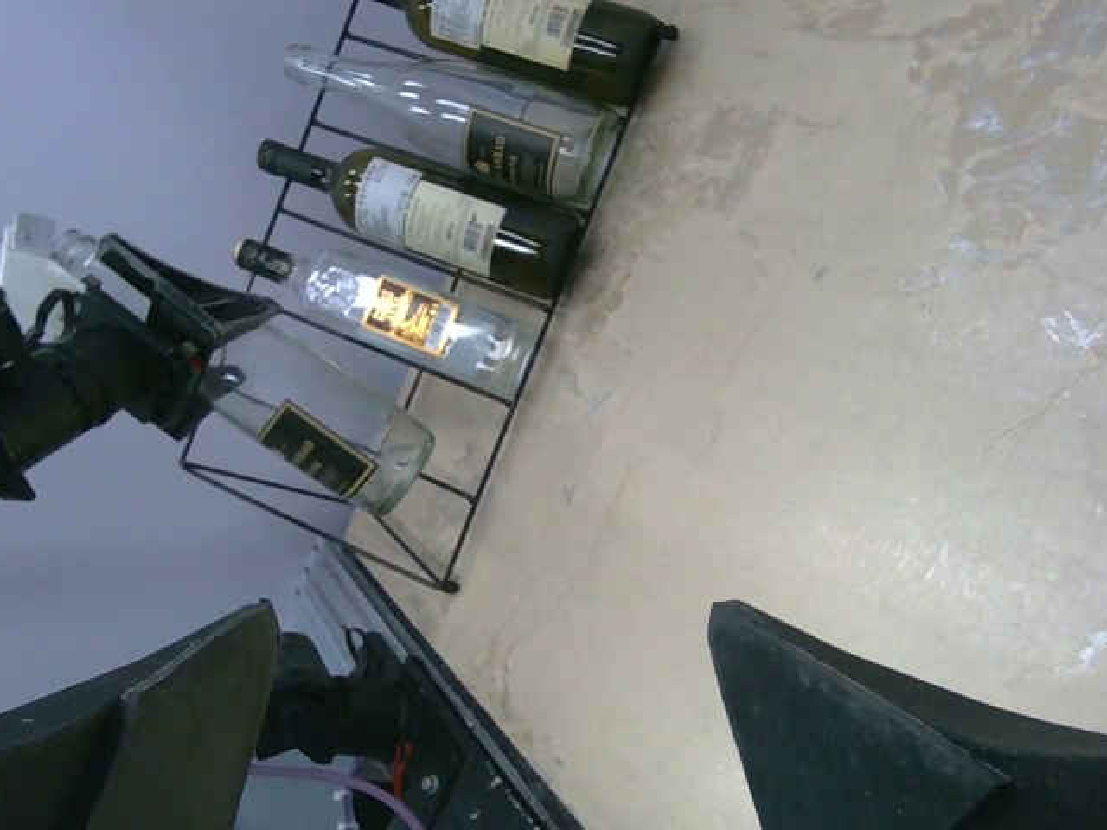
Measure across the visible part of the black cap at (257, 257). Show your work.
Real size ≈ 5.1 cm
Endpoints: (238, 249), (290, 272)
Apparent size = √((290 − 238)² + (272 − 249)²) = 57 px
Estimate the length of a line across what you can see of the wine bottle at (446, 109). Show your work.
Real size ≈ 8.1 cm
Endpoints: (432, 156), (462, 62)
Apparent size = √((462 − 432)² + (156 − 62)²) = 99 px
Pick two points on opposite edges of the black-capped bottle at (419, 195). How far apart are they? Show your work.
Real size ≈ 7.2 cm
Endpoints: (402, 249), (430, 165)
Apparent size = √((430 − 402)² + (249 − 165)²) = 89 px
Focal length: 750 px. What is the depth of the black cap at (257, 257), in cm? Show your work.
Distance from the camera = focal length × real size / apparent size = 750 × 5.1 / 57 = 67.1 cm
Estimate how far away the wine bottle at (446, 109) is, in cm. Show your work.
Distance from the camera = focal length × real size / apparent size = 750 × 8.1 / 99 = 61.4 cm
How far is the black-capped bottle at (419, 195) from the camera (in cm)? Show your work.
Distance from the camera = focal length × real size / apparent size = 750 × 7.2 / 89 = 60.7 cm
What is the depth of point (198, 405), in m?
0.513
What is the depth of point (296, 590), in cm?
90.5
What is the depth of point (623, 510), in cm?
51.9
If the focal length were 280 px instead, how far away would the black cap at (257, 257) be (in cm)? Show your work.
Distance from the camera = focal length × real size / apparent size = 280 × 5.1 / 57 = 25.1 cm
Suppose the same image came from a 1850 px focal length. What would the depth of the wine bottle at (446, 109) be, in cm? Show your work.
Distance from the camera = focal length × real size / apparent size = 1850 × 8.1 / 99 = 151.4 cm
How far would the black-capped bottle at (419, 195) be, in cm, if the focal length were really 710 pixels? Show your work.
Distance from the camera = focal length × real size / apparent size = 710 × 7.2 / 89 = 57.4 cm
